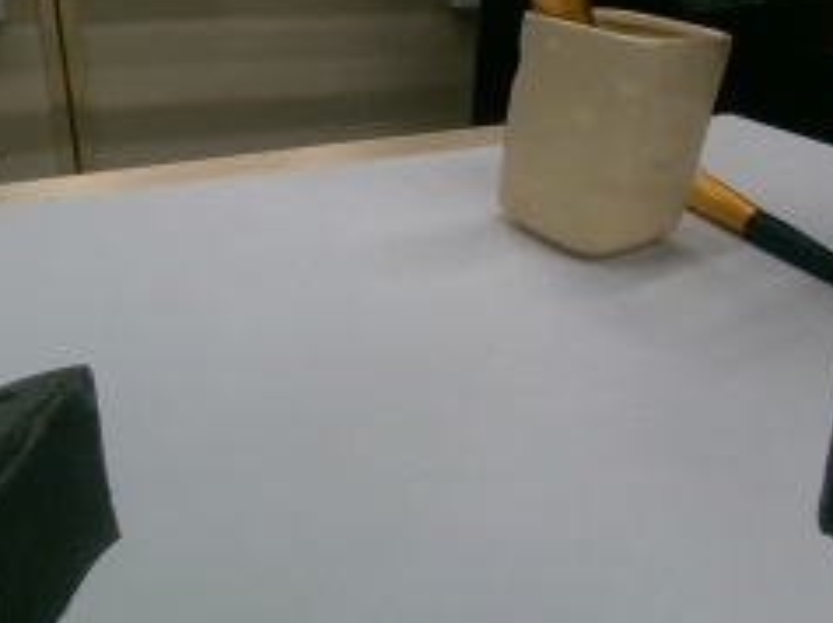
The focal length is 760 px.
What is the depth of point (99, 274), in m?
0.336
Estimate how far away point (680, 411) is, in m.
0.283
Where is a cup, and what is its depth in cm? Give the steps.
Pixel: (617, 82)
Edge pixels: (509, 114), (698, 151)
Apparent size = sqrt((698 - 509)^2 + (151 - 114)^2) = 193 px
Real size: about 9.5 cm
Distance from the camera = focal length * real size / apparent size = 760 * 9.5 / 193 = 37.4 cm
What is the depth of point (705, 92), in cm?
36.2
